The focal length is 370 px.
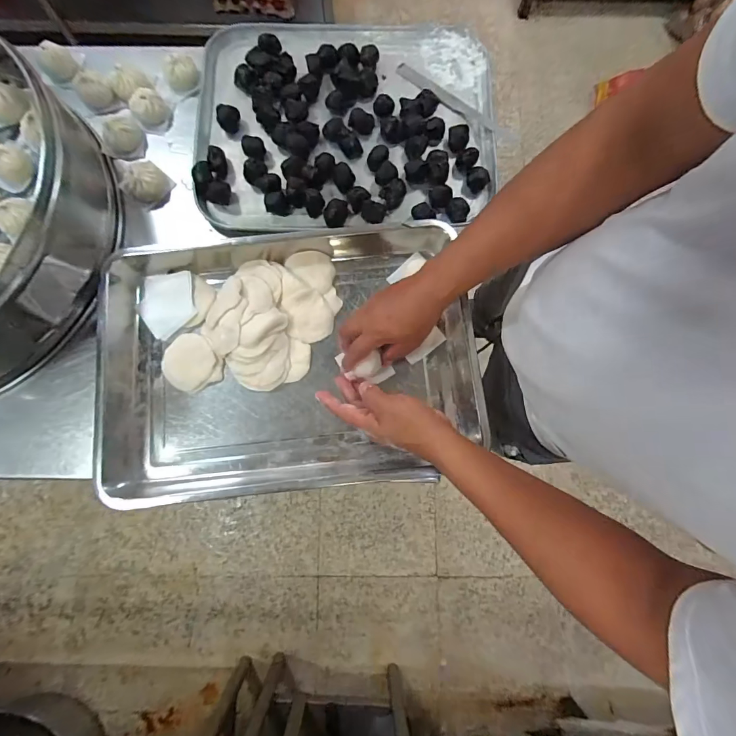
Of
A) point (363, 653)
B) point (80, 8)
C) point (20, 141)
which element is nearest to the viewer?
point (20, 141)

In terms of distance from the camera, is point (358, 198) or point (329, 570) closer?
point (358, 198)

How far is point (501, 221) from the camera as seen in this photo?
1.231 ft

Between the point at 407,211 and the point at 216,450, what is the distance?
448mm

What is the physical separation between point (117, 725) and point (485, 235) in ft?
5.557

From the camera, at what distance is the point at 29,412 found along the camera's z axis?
51.7cm

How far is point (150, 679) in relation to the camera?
119.6cm

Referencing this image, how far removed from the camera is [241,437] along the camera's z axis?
510mm

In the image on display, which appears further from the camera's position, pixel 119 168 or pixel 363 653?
pixel 363 653

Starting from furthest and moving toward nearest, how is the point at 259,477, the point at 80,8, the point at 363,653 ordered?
1. the point at 80,8
2. the point at 363,653
3. the point at 259,477

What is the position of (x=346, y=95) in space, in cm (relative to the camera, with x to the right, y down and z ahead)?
(-3.2, -41.5, 56.9)

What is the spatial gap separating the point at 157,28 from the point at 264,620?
217.8 cm

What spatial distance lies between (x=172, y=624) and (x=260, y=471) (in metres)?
1.135

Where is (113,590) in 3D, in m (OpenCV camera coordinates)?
(-0.846, 0.737, 1.242)

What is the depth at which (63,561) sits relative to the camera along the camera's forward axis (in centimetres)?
125.7

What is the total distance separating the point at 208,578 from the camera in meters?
1.262

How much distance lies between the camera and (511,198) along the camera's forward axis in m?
0.370

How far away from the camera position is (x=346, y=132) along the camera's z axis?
0.554 metres

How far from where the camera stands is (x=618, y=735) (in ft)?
3.413

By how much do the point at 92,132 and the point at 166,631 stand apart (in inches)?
55.41

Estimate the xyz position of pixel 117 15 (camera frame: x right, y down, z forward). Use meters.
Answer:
(-0.945, -1.331, 1.413)

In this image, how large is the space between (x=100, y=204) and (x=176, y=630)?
51.50 inches

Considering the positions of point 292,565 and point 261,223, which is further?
point 292,565
